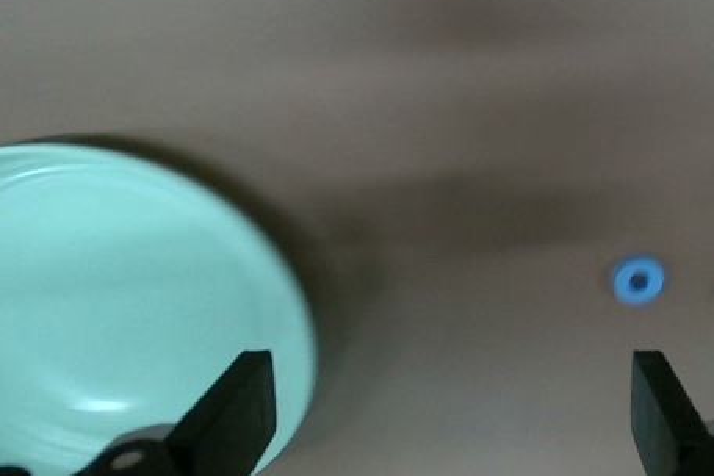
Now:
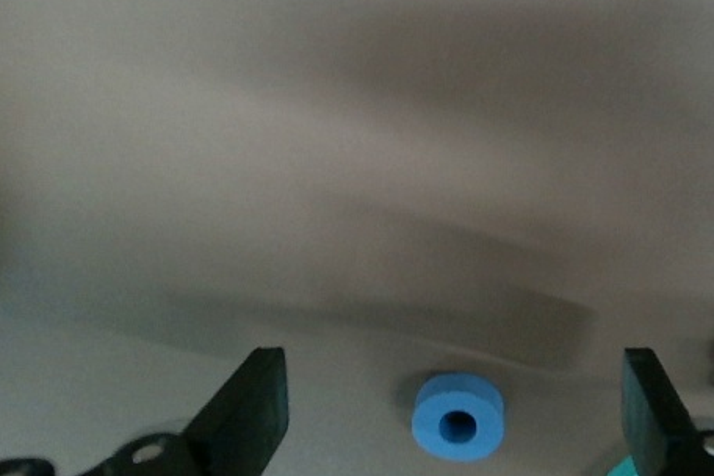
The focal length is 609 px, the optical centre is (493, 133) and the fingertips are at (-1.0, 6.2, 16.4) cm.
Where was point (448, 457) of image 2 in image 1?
[635, 302]
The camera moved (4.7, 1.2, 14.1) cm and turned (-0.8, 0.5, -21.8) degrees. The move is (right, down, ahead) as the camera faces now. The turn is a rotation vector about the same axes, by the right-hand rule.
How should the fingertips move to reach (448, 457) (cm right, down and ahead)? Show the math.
Same point in image 1: (635, 302)
Lens distortion: small
Corrected for the turn = (635, 302) rotated by (0.8, -0.5, 21.8) degrees = (558, 332)
Shift in y = 332 - 457 = -125 px
Pixels from centre = 332 - 133 = 199 px
Depth = (focal length · move down - pixels from centre · move ahead) / shift = (609 · 1.2 - 199 · 14.1) / (-125) = (730.8 - 2805.9) / (-125) = -2075.1 / (-125) = 16.6 cm
Right of the camera = (x - centre x) · depth / focal length = (448 - 493) · 16.6 / 609 = -1.2 cm
Down from the camera = (y - centre y) · depth / focal length = (457 - 133) · 16.6 / 609 = 8.8 cm
From the fingertips = (right, down, depth) - fingertips = (-1.2, 8.8, 16.6) - (-1.0, 6.2, 16.4) = (-0.2, 2.6, 0.2) cm
If I closed now, would that point be between the fingertips? no
